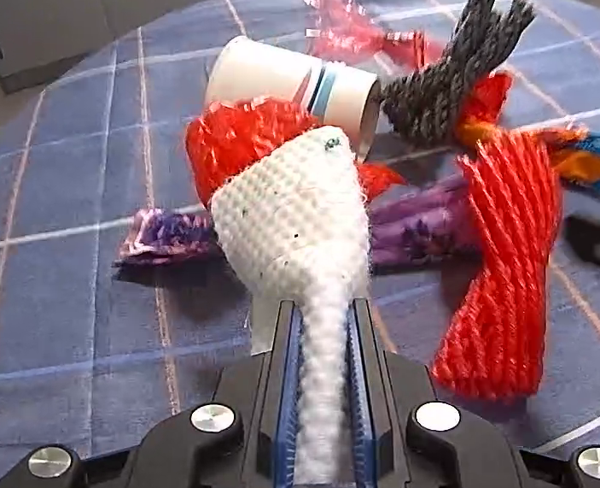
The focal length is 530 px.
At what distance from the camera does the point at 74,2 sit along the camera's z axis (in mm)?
1558

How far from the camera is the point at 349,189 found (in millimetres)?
148

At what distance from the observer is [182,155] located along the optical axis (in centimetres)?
32.5

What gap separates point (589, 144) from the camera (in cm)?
25.7

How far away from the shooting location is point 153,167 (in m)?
0.318

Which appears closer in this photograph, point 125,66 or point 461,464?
point 461,464

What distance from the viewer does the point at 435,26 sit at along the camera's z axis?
0.419m

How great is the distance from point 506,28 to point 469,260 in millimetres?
146

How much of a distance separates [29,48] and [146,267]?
69.82 inches

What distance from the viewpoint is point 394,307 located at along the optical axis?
0.762 ft

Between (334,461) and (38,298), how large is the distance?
0.662 feet

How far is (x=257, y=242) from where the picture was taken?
0.144m

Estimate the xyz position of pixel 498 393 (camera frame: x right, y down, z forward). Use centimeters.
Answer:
(7.1, 5.6, 17.7)

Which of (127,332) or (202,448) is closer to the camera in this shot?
(202,448)

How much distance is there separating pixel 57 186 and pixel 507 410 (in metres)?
0.280

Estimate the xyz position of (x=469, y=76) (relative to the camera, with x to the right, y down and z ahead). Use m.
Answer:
(0.096, -0.093, 0.277)

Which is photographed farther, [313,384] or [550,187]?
[550,187]

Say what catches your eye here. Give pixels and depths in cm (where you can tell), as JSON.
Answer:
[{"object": "blue checked cloth", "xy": [63, 292], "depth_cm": 24.8}, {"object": "white foam net sleeve", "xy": [294, 224]}]
